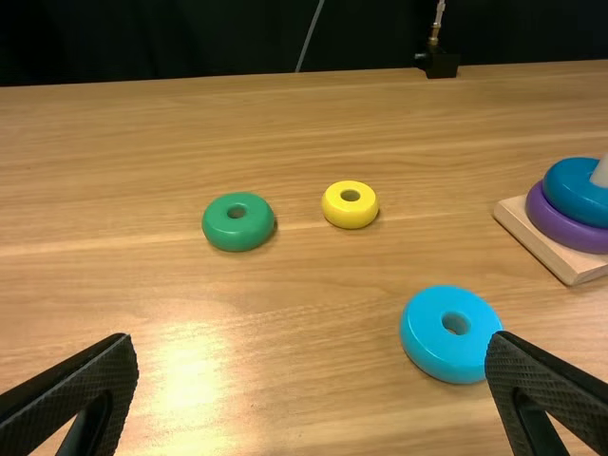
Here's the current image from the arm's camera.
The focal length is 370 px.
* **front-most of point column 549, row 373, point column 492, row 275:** point column 549, row 373
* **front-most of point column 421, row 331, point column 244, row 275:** point column 421, row 331
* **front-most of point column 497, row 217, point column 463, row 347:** point column 463, row 347
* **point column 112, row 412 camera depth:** 2.8 inches
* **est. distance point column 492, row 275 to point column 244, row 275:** 7.2 inches
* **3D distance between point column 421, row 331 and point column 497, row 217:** 5.9 inches
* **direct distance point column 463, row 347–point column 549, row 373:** 6.2 inches
